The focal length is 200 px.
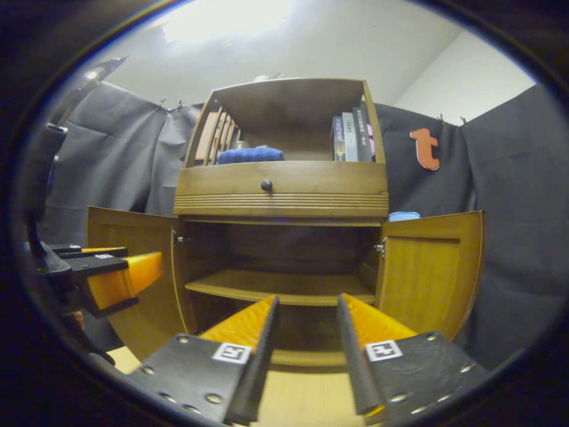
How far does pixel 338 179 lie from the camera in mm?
291

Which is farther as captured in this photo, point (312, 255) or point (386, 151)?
point (386, 151)

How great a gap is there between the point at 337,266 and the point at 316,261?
2.88 inches

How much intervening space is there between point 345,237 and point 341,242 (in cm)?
2.4

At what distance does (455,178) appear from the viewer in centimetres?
65.1

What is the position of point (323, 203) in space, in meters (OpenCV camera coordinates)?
(0.060, -0.018, 0.290)

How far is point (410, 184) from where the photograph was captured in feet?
2.385

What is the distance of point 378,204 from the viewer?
276mm

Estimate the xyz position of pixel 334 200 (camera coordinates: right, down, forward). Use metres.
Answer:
(0.078, -0.023, 0.288)

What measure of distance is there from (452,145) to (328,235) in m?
0.948

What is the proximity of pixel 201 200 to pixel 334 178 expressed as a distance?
9.47 inches

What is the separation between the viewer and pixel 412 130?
751mm

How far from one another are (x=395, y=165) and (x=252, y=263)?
769mm

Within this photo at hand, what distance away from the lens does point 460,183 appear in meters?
0.636

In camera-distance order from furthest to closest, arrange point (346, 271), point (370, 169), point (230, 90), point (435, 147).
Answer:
point (435, 147), point (346, 271), point (230, 90), point (370, 169)

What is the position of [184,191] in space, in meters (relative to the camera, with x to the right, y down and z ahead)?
(-0.203, -0.051, 0.343)

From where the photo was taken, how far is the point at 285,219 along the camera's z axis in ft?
0.991

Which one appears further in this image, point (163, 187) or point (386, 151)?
point (386, 151)

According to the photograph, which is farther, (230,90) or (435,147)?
(435,147)

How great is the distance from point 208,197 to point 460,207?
40.18 inches

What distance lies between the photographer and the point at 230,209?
0.315m

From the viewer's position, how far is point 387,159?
2.468 feet

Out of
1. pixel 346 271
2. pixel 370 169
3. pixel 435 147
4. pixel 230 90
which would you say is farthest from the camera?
pixel 435 147
